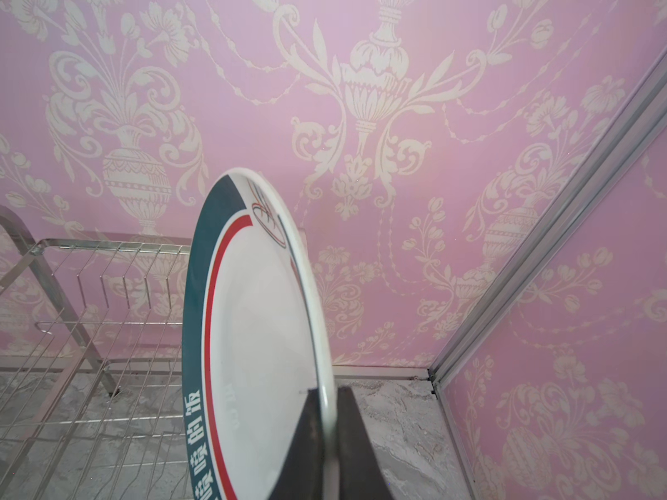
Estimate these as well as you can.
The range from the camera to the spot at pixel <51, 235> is 39.9 centimetres.
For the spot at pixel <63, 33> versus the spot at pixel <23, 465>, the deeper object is the spot at pixel <23, 465>.
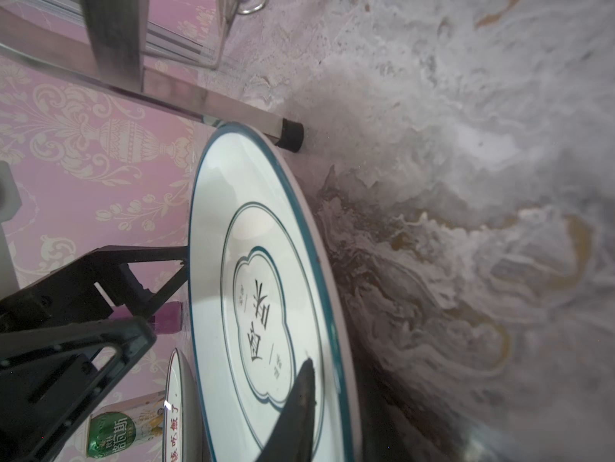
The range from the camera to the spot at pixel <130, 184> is 57.7 centimetres.
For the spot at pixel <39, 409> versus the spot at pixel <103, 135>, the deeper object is the spot at pixel <103, 135>.
